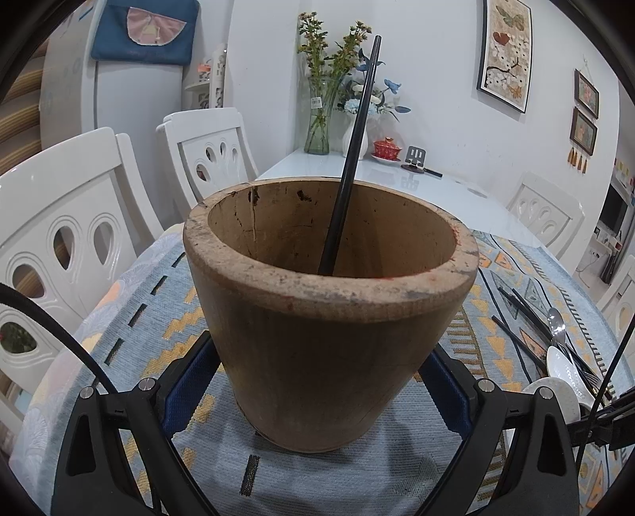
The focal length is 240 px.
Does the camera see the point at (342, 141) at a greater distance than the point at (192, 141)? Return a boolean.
True
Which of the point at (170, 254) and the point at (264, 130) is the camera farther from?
The point at (264, 130).
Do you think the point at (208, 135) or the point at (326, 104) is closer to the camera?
The point at (208, 135).
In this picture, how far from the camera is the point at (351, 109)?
0.694 m.
